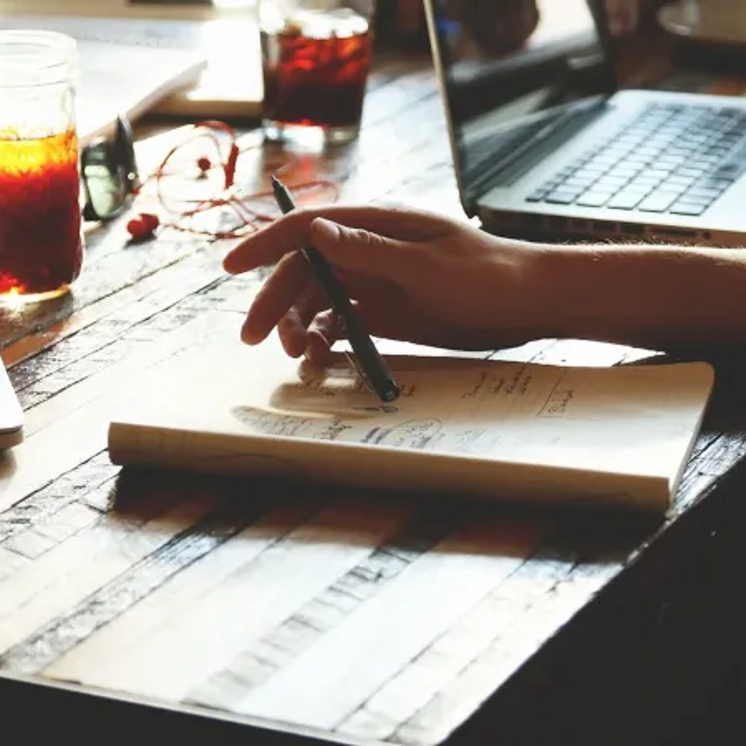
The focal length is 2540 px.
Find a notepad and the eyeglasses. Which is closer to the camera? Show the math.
Notepad: at (428, 428), depth ≈ 103.6 cm
Eyeglasses: at (93, 176), depth ≈ 132.2 cm
Depths: 103.6 < 132.2
Answer: notepad
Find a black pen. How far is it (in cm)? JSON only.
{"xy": [343, 312], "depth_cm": 110.2}
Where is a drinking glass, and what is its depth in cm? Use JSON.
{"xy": [17, 163], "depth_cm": 120.0}
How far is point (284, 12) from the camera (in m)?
1.476
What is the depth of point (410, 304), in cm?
112.8
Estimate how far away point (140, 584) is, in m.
0.957
